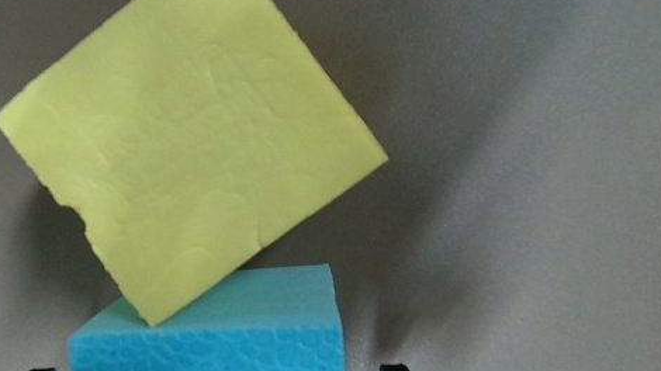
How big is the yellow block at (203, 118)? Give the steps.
Actual span ~ 5.8 cm
Edge pixels: (79, 212), (303, 44)
Span in pixels = sqrt((303 - 79)**2 + (212 - 44)**2) = 280 px
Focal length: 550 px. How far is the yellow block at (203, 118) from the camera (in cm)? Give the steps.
Depth = focal length * actual span / span in pixels = 550 * 5.8 / 280 = 11.4 cm
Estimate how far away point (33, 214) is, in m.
0.177
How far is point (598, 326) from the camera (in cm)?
16.2
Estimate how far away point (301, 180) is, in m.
0.111
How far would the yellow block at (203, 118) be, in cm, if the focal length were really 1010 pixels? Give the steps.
Depth = focal length * actual span / span in pixels = 1010 * 5.8 / 280 = 20.9 cm
